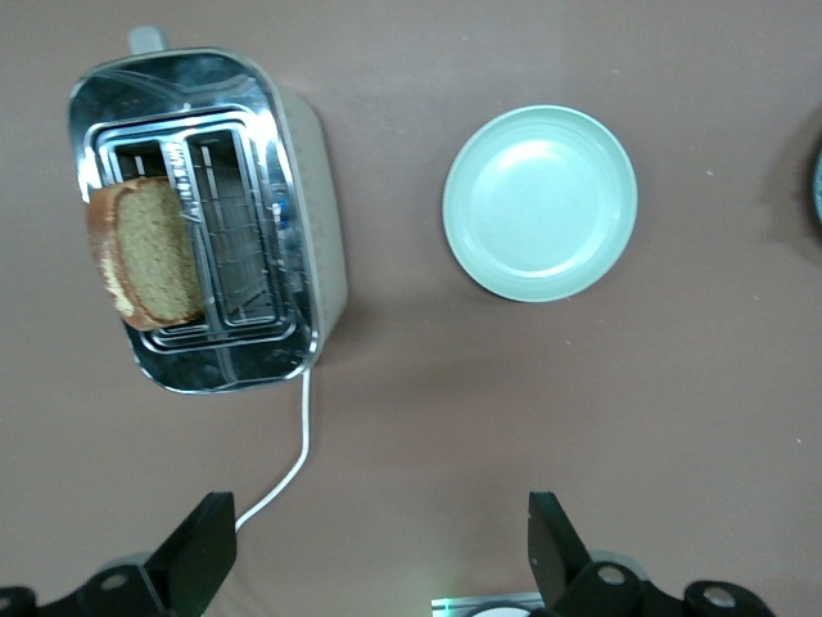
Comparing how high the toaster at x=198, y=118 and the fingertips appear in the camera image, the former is higher.
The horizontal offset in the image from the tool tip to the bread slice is 177mm to the left.
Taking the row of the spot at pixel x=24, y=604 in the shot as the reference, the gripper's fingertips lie above it.
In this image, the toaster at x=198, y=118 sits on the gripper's left.
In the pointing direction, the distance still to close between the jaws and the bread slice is 183mm.
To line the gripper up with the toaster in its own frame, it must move 180mm up.
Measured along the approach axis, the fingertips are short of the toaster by 193mm.
